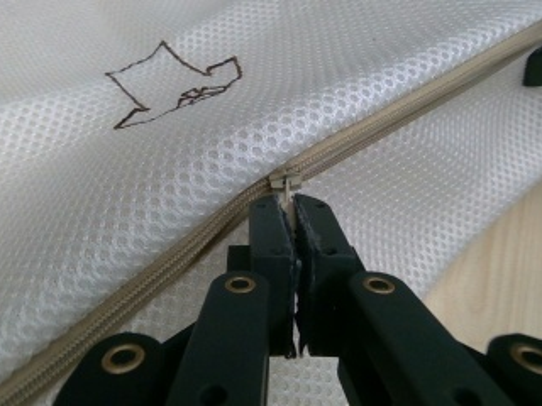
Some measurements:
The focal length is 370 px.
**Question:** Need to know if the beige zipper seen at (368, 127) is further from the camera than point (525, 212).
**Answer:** no

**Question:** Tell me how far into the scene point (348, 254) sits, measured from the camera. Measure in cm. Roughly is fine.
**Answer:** approximately 8 cm

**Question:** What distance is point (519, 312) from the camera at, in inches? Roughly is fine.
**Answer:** approximately 6 in

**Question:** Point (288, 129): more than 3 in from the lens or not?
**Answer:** yes

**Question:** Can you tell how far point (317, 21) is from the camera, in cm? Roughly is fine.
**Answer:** approximately 18 cm

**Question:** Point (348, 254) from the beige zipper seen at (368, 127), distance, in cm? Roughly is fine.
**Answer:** approximately 5 cm

